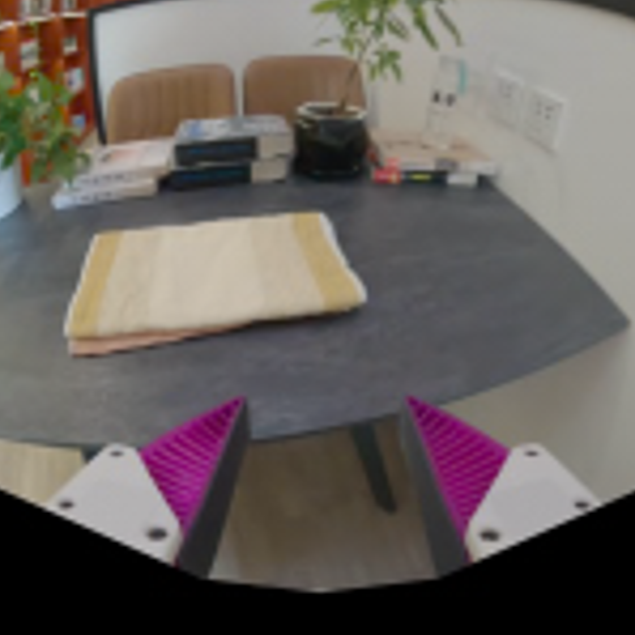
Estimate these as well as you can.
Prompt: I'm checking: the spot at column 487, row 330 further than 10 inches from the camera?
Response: yep

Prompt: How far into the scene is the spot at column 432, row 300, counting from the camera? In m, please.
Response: 0.430 meters

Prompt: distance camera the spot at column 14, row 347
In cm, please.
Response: 33.3 centimeters

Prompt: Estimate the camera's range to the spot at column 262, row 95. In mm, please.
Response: 991 millimeters

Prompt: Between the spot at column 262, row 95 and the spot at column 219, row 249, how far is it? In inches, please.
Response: 31.2 inches

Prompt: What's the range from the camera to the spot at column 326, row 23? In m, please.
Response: 1.232 meters

